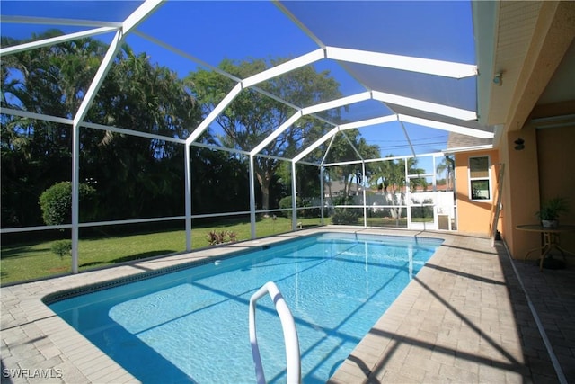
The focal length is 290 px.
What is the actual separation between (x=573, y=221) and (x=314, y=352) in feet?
18.8

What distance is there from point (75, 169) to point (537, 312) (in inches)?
312

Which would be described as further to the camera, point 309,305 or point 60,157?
point 60,157

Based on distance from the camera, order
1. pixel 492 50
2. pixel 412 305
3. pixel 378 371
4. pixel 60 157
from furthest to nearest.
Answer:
pixel 60 157, pixel 412 305, pixel 492 50, pixel 378 371

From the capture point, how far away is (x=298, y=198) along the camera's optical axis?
1438 centimetres

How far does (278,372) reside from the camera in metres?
3.13

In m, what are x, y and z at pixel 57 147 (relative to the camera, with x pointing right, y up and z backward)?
(-10.38, 2.03, -13.02)

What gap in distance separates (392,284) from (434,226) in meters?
6.63

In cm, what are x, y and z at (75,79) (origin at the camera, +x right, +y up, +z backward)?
(-399, 212, -543)

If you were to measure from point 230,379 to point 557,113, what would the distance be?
7.40 meters

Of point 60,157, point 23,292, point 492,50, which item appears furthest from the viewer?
point 60,157

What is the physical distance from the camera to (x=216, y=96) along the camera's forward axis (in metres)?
7.54

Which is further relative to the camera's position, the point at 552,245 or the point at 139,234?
the point at 139,234

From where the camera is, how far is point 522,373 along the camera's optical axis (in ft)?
7.73

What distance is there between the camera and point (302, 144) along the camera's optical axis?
37.8 ft

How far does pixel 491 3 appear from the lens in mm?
2385

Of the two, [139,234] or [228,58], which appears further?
[139,234]

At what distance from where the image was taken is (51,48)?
16.1ft

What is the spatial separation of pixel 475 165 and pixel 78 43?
460 inches

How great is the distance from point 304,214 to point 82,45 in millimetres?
11714

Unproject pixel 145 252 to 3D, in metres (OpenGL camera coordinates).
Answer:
(-5.16, -2.18, -10.44)

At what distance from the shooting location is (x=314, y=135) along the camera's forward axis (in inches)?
439

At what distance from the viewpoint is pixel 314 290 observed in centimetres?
570
